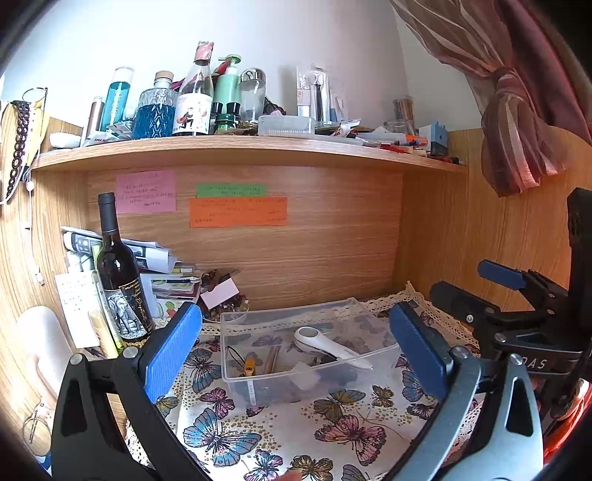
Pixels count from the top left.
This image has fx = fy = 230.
**Do you see a butterfly cloth anywhere? Return a boolean.**
true

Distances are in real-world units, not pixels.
**Please estimate how far the point at (259, 423) lies from the point at (325, 254). Reply in plain English.**
The direct distance between the point at (259, 423) and the point at (325, 254) works out to 39.3 centimeters.

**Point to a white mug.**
No white mug in view, so I can't say.

**Looking at this photo, is the point at (338, 139) or the point at (444, 112) farther from where the picture was taken? Reply in plain English.**
From the camera's viewpoint, the farther of the point at (338, 139) and the point at (444, 112) is the point at (444, 112).

